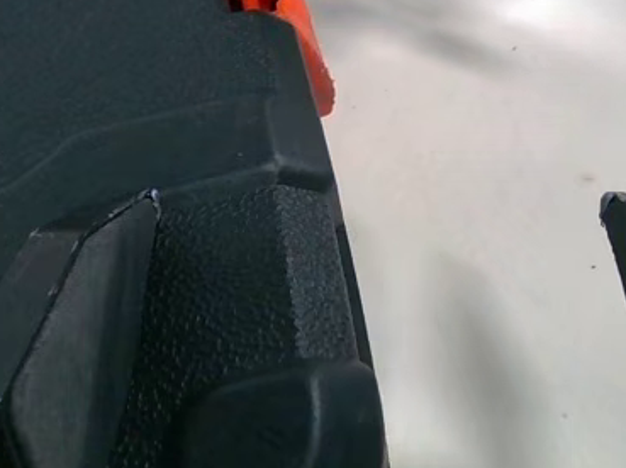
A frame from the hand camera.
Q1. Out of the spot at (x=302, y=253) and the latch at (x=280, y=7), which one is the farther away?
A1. the latch at (x=280, y=7)

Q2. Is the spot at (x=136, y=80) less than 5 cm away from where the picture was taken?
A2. no

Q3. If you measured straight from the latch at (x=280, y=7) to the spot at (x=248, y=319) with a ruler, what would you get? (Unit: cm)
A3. 6.1 cm

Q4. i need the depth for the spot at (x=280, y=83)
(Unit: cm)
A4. 10.8 cm

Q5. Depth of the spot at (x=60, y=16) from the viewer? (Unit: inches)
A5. 4.5 in

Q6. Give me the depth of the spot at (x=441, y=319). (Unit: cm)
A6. 15.1 cm

